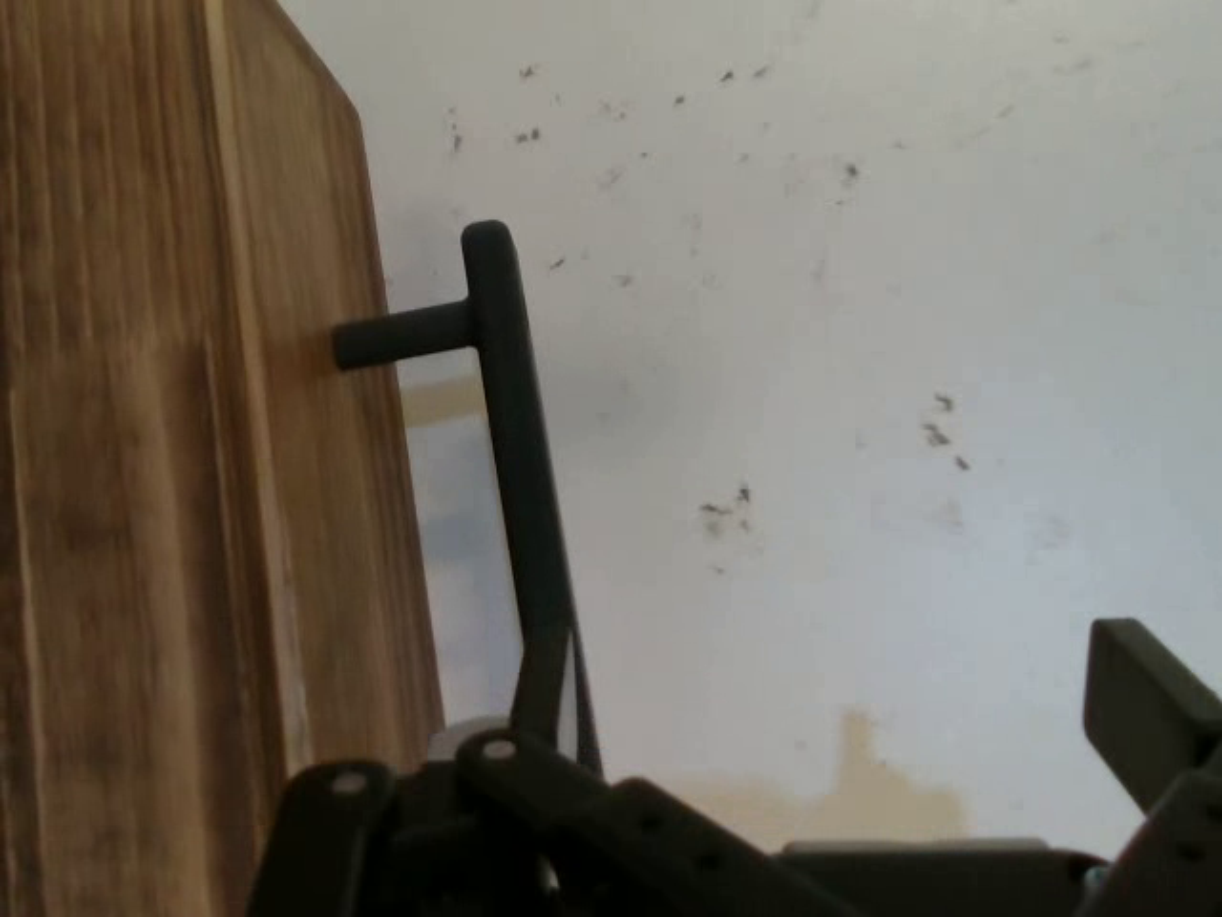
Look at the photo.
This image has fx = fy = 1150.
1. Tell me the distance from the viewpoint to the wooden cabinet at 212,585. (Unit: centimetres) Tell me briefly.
25.3 cm or so.
